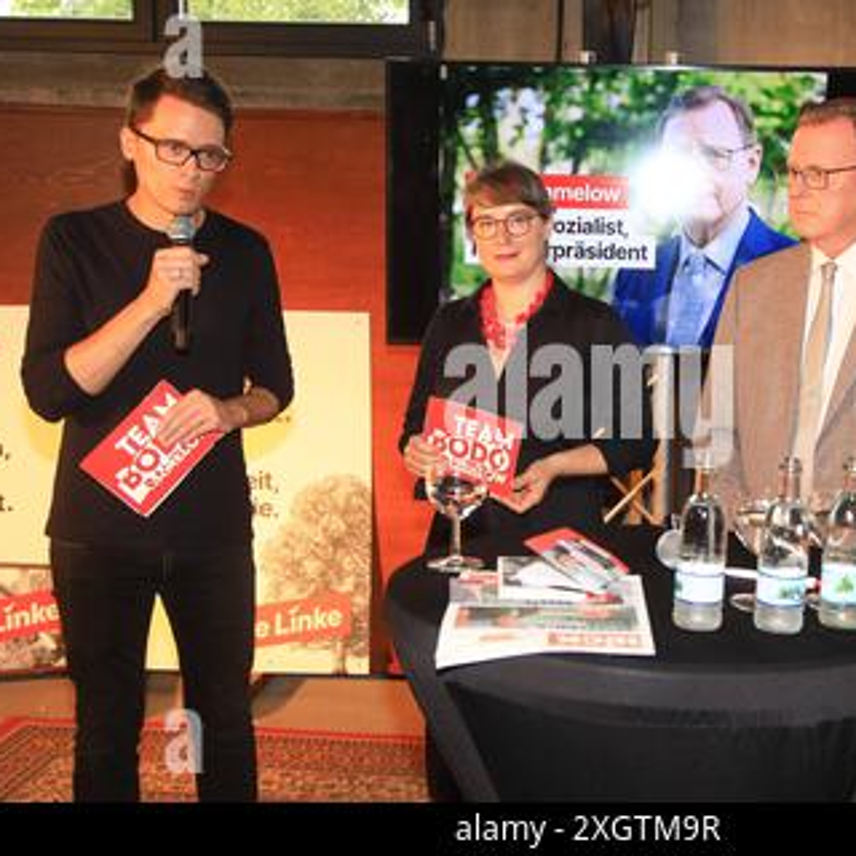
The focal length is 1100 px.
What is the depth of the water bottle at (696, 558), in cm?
148.8
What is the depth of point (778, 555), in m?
1.477
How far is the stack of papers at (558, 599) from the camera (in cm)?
150.5
